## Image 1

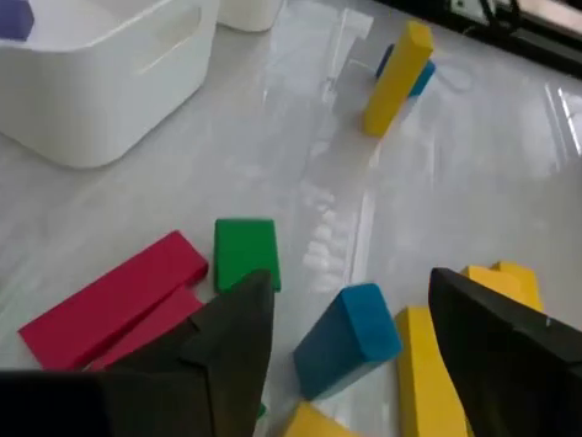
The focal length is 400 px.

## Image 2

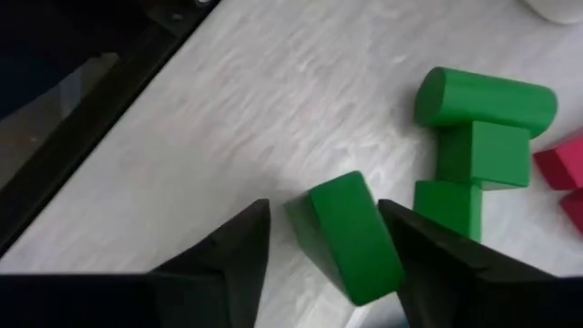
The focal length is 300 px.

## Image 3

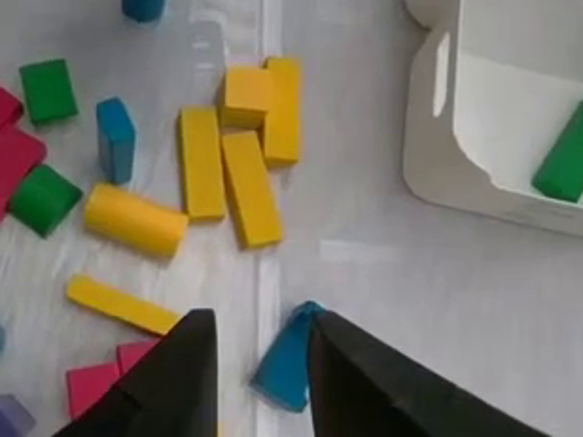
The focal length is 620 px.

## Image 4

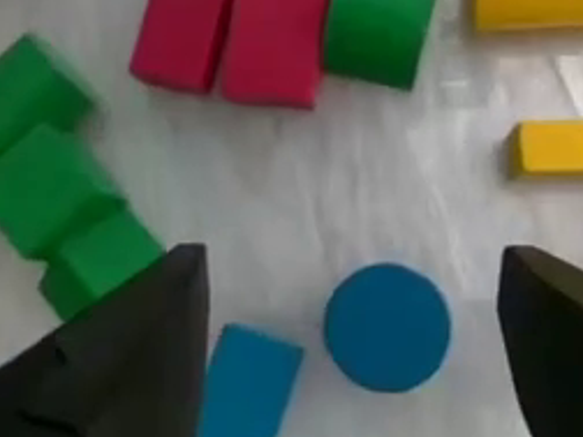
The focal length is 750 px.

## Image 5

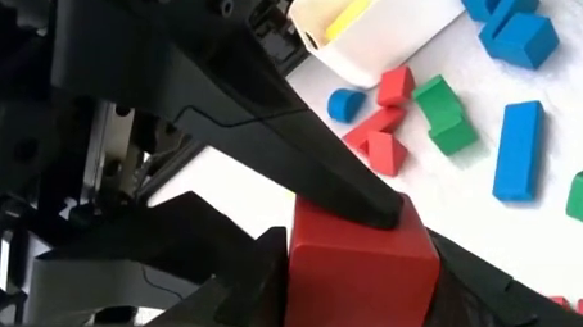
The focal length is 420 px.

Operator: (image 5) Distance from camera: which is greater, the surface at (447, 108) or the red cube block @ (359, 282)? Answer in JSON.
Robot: {"result": "surface at (447, 108)"}
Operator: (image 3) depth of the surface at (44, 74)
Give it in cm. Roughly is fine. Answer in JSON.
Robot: {"result_cm": 37}
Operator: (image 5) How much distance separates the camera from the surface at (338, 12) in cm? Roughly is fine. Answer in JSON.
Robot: {"result_cm": 51}
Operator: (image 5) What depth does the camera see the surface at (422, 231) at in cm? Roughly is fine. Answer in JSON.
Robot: {"result_cm": 9}
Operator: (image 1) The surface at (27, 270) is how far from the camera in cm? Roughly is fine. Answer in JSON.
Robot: {"result_cm": 19}
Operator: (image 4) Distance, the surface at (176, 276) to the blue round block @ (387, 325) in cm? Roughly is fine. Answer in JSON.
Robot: {"result_cm": 9}
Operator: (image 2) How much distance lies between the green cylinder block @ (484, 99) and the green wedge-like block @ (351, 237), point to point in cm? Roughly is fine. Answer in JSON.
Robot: {"result_cm": 13}
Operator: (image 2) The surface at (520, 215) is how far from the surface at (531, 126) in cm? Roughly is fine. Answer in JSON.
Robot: {"result_cm": 5}
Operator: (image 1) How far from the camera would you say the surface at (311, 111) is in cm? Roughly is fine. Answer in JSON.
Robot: {"result_cm": 29}
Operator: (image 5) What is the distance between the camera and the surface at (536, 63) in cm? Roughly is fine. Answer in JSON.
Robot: {"result_cm": 33}
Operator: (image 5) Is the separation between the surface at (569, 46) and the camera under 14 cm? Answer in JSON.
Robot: {"result": false}
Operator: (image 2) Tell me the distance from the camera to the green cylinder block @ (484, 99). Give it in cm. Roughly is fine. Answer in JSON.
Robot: {"result_cm": 15}
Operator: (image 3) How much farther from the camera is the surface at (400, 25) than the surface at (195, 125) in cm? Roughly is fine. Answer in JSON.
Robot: {"result_cm": 9}
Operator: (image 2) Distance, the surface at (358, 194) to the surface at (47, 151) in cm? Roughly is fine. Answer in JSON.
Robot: {"result_cm": 17}
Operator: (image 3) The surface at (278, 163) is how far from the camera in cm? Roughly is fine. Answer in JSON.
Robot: {"result_cm": 42}
